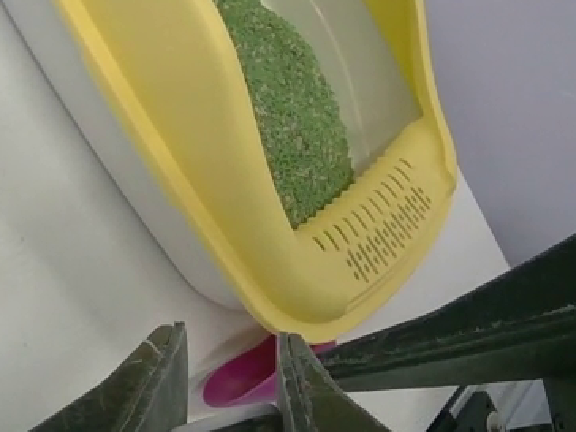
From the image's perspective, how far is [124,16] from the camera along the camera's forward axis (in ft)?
1.205

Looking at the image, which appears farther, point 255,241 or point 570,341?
point 255,241

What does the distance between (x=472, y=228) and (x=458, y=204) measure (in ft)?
0.103

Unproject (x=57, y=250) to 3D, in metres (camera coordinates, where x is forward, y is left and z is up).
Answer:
(0.414, 0.141, -0.022)

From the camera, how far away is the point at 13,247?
0.395 meters

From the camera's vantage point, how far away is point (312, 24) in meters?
0.605

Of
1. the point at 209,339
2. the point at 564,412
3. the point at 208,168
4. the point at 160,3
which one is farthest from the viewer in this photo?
the point at 209,339

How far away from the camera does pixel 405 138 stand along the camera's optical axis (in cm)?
55.9

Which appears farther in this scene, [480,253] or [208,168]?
[480,253]

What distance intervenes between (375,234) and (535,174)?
1.199ft

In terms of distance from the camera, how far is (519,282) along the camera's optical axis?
166 millimetres

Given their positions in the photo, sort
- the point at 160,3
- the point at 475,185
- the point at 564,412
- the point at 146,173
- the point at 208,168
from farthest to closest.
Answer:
the point at 475,185
the point at 146,173
the point at 208,168
the point at 160,3
the point at 564,412

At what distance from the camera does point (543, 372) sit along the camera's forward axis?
197 mm

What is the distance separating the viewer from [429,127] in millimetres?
562

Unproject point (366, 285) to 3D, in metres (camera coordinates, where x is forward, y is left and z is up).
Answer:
(0.458, -0.051, -0.047)

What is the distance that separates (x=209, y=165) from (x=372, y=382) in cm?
22.3

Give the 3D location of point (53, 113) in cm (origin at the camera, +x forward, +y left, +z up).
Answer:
(44.1, 15.2, 6.6)

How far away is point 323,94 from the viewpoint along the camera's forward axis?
59.5 centimetres

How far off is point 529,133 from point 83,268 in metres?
0.530

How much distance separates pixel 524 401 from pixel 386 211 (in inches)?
13.19

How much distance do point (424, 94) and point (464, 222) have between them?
22.7 centimetres

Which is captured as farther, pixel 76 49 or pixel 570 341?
pixel 76 49

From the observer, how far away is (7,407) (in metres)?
0.364
